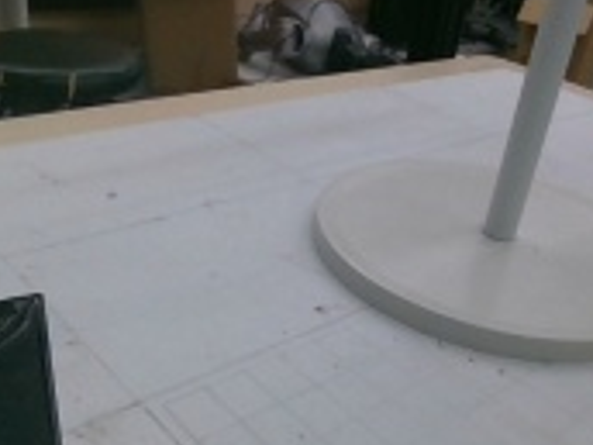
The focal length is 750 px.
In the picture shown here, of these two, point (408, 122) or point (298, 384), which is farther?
point (408, 122)

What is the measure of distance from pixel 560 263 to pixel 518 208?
3.8 cm

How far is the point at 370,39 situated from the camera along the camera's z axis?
2.689 m

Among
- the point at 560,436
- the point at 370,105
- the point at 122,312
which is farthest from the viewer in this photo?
the point at 370,105

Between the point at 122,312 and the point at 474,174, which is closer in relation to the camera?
the point at 122,312

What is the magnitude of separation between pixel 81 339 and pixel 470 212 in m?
0.244

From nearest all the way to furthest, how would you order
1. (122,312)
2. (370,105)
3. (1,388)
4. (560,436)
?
(1,388) → (560,436) → (122,312) → (370,105)

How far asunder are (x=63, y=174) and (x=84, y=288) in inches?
5.13

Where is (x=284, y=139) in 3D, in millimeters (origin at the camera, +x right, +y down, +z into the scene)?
(-8, -59, 557)

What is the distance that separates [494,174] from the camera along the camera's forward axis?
0.507 metres

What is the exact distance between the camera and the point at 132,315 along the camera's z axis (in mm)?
338

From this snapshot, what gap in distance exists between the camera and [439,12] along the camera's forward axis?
204.7 cm

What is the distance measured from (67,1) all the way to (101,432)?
2.294 meters

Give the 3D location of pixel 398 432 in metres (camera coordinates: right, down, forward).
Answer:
(0.040, 0.082, 0.286)

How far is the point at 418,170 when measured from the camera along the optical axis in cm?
49.7

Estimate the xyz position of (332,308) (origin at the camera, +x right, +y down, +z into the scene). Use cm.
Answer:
(1.8, 4.2, 36.0)

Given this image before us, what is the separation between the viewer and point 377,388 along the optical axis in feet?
1.016

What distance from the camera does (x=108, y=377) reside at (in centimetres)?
29.7

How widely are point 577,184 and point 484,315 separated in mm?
245

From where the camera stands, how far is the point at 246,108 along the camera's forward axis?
60.4cm

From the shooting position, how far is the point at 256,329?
0.338 metres

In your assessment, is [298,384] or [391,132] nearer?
[298,384]

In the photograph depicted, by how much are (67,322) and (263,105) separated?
332 mm
